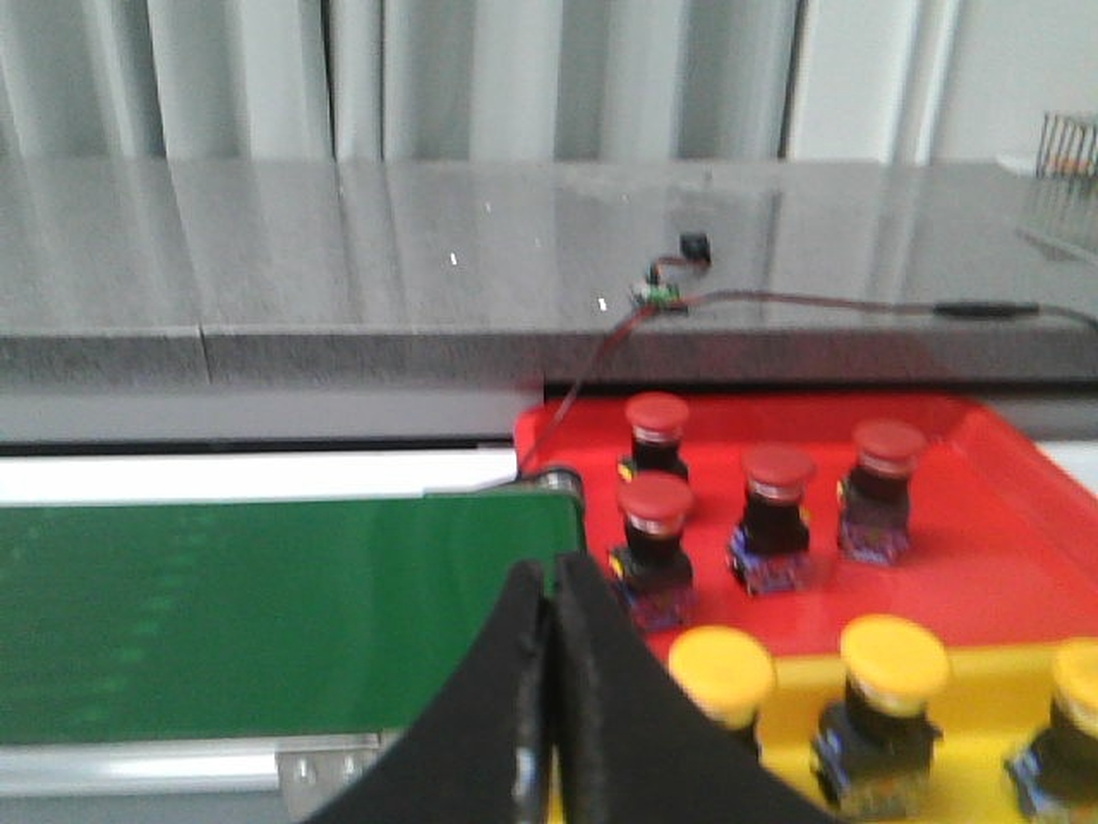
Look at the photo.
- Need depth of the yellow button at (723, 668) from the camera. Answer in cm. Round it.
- approximately 30 cm
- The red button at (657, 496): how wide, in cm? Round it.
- approximately 3 cm
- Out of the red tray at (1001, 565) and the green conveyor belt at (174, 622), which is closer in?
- the green conveyor belt
